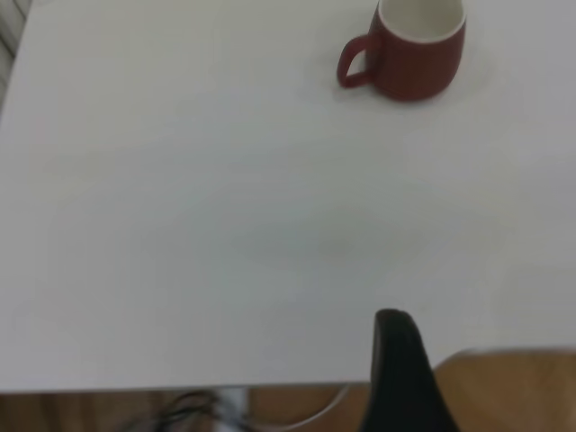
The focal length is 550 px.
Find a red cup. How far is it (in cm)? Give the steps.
Pixel: (412, 44)
Edges: (343, 50), (462, 50)
Span in pixels = 462 - 343 = 119 px
Actual span ≈ 10.7 cm
Distance = focal length × actual span / span in pixels = 550 × 10.7 / 119 = 49.5 cm
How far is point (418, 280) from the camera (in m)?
0.47
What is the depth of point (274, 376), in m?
0.44
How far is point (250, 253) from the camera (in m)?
0.49
